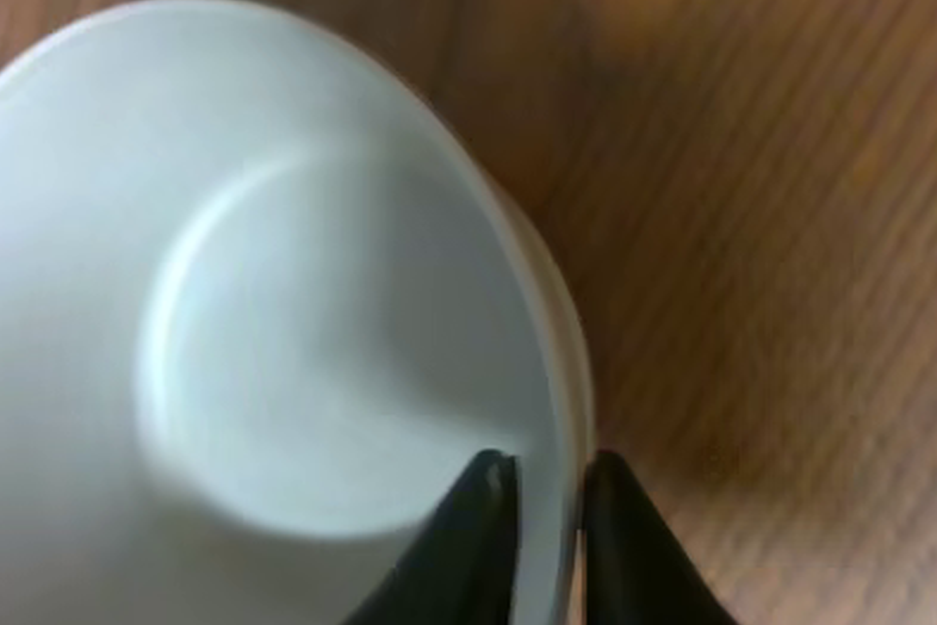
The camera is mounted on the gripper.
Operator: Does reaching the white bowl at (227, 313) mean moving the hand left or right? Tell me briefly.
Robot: That's left.
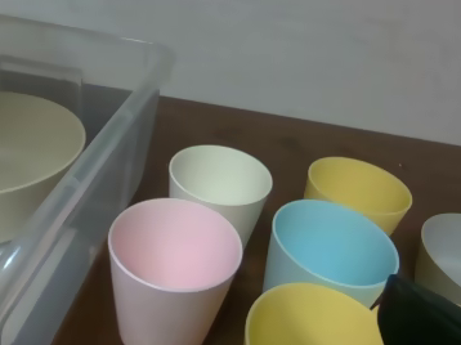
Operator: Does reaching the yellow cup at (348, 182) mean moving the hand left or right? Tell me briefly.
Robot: That's right.
